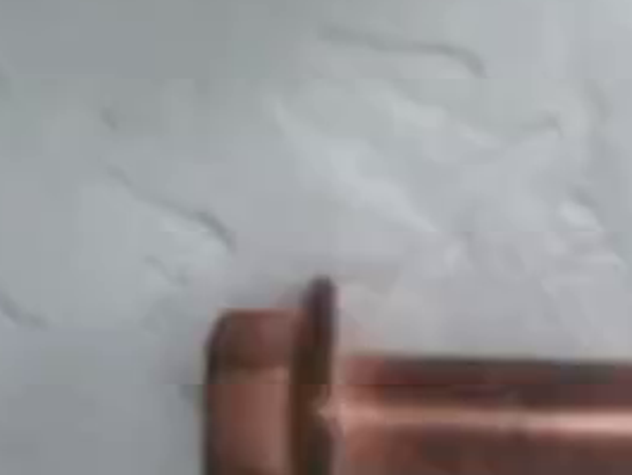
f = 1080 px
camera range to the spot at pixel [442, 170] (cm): 15.4
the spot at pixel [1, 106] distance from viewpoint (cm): 15.3
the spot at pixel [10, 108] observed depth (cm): 15.3
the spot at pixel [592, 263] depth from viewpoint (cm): 15.3
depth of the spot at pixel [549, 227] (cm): 15.3
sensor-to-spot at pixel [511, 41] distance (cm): 15.3
